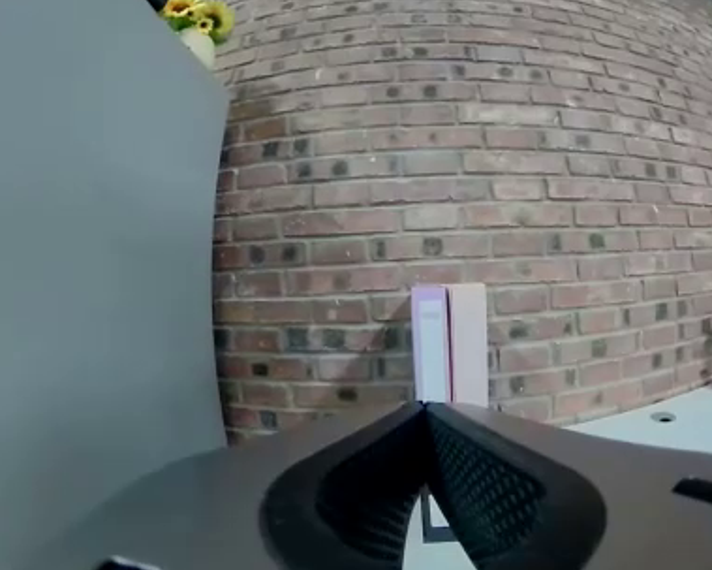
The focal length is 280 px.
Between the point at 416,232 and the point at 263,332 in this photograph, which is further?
the point at 263,332

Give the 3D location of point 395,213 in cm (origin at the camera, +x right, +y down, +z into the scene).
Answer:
(7.6, -14.5, 55.8)

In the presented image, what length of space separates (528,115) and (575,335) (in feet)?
1.68

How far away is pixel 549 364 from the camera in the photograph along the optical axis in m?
0.49

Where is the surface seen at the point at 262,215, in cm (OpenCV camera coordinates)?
(-21.0, -14.9, 62.5)

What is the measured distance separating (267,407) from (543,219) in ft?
2.39

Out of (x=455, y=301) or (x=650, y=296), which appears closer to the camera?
(x=455, y=301)

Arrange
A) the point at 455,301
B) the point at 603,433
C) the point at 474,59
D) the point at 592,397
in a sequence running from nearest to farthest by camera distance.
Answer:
the point at 455,301
the point at 603,433
the point at 592,397
the point at 474,59

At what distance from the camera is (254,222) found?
62.9cm

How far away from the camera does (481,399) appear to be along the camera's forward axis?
28.8cm

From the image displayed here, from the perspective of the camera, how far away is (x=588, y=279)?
0.47 meters

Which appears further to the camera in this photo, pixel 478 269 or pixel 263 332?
pixel 263 332

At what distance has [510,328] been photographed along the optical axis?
0.51 meters

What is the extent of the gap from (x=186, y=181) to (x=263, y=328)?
0.33 metres

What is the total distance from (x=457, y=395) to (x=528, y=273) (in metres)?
0.35

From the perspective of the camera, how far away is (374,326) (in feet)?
1.87

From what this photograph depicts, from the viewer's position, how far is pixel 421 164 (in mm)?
545

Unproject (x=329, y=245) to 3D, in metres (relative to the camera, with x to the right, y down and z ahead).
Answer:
(-0.055, -0.080, 0.589)

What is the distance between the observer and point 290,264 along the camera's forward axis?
0.61m

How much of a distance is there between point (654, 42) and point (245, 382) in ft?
5.02

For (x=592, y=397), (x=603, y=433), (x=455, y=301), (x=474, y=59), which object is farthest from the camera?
(x=474, y=59)

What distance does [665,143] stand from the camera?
39.6 cm

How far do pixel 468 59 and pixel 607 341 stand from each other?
746mm
